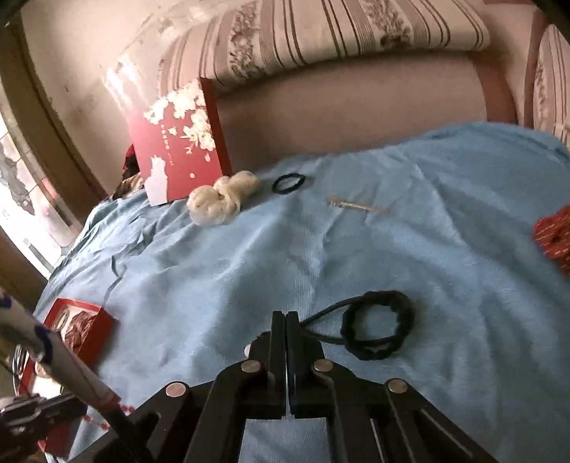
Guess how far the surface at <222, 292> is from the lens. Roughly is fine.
23 centimeters
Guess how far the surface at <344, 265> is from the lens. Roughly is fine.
22 centimeters
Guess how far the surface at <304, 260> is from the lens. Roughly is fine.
23 centimeters
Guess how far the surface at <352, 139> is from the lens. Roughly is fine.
43 centimeters
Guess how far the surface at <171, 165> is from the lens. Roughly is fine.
46 centimeters
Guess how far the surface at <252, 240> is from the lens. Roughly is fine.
28 centimeters
